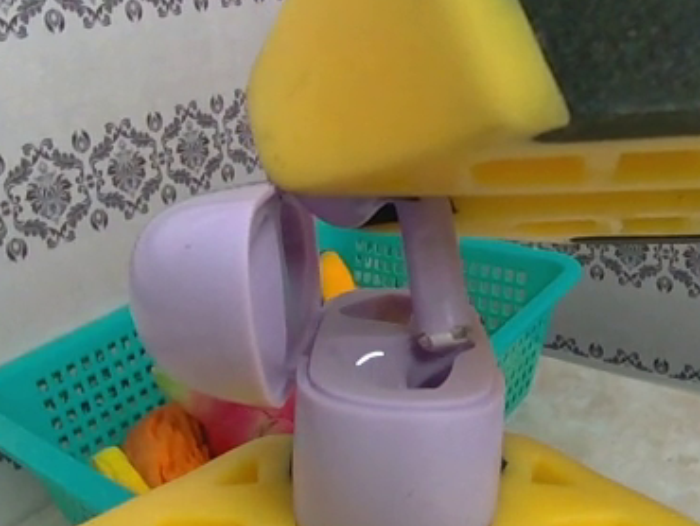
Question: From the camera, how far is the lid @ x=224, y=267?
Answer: 0.075 m

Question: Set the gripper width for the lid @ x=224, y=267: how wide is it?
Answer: 0.022 m

